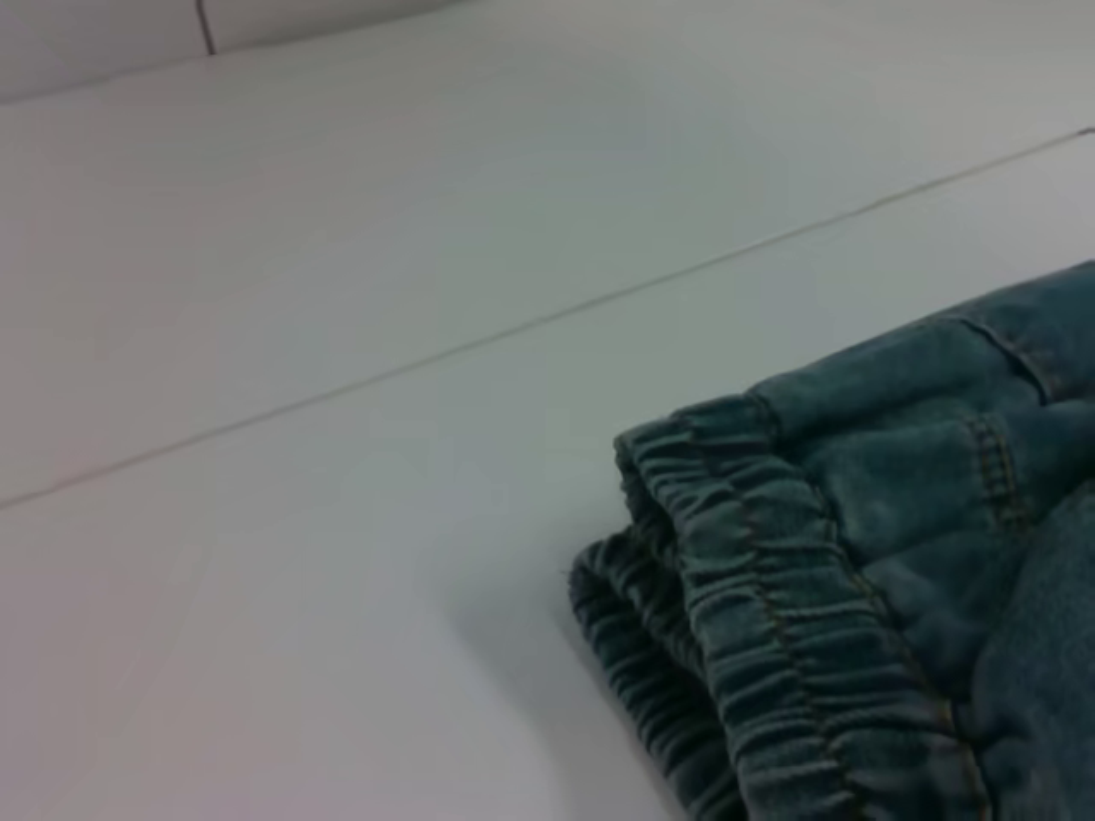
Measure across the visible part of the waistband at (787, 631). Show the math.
Actual span ≈ 4.4 cm
Opposite edges: (702, 666), (877, 596)
Span in the image = sqrt((877 - 702)^2 + (666 - 596)^2) = 188 px
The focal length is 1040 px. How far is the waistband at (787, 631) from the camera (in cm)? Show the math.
Depth = focal length * actual span / span in the image = 1040 * 4.4 / 188 = 24.3 cm
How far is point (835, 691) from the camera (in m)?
0.217
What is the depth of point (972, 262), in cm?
41.5
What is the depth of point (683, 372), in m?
0.369
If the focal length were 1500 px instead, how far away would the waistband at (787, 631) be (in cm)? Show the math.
Depth = focal length * actual span / span in the image = 1500 * 4.4 / 188 = 35.1 cm
